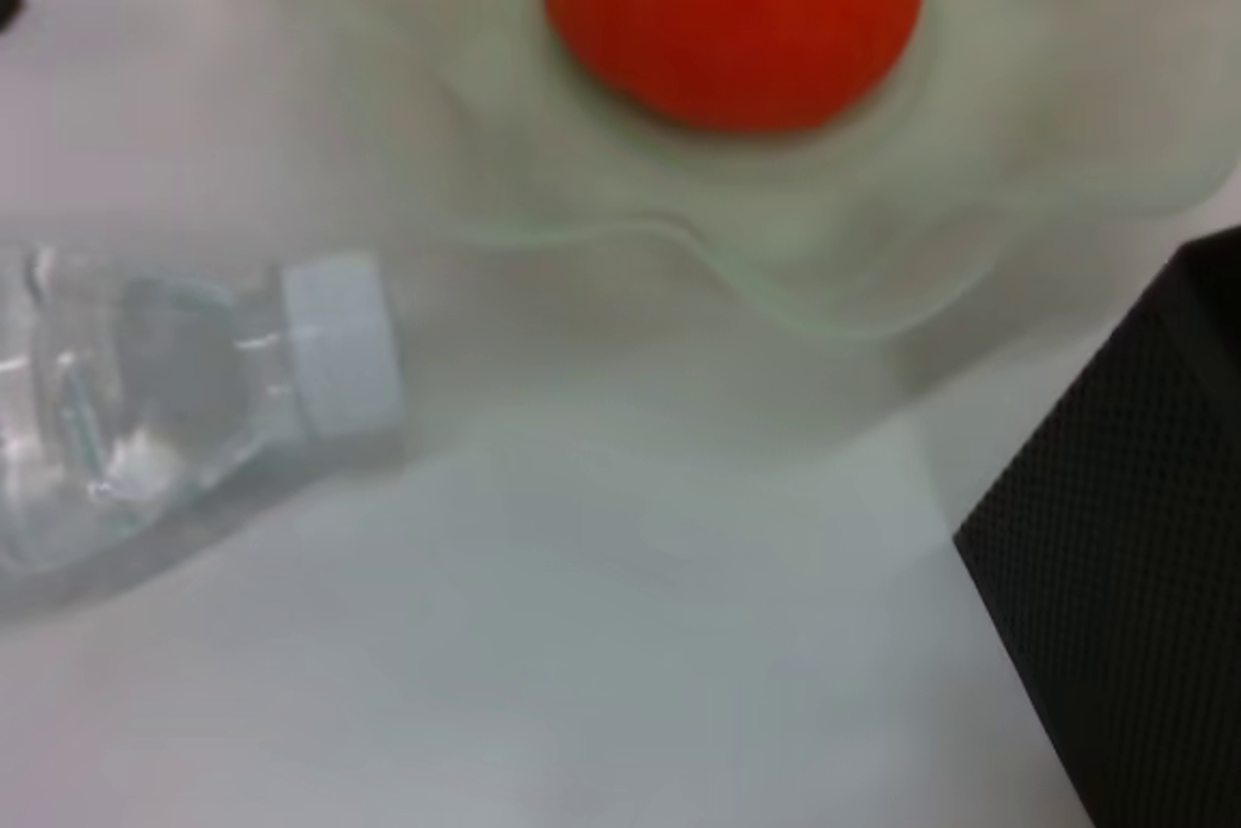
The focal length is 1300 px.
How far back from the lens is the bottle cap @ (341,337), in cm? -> Approx. 23.4 cm
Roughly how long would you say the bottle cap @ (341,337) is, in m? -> Approx. 0.036 m
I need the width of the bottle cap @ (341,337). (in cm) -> Approx. 1.8 cm
